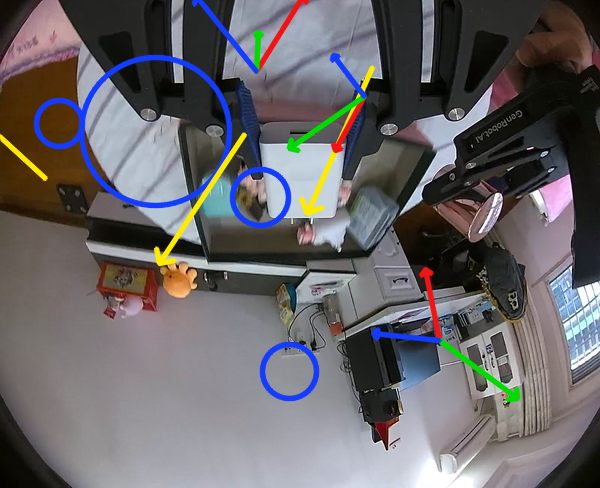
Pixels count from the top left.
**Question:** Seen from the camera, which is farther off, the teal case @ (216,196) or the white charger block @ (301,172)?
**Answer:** the teal case

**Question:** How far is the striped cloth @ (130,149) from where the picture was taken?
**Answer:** 21.7 cm

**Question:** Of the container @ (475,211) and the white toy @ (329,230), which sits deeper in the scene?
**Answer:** the white toy

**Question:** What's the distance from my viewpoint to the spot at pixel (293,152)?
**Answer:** 9.9 cm

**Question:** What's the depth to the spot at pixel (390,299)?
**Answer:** 106.8 cm

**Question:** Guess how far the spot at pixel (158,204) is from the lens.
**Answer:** 29.8 cm

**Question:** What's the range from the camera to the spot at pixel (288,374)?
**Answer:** 116.0 cm

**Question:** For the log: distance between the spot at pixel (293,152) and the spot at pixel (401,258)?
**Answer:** 134.5 cm

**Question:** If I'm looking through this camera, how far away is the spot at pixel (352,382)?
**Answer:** 124.0 cm

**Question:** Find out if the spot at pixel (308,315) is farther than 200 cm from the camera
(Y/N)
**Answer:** N

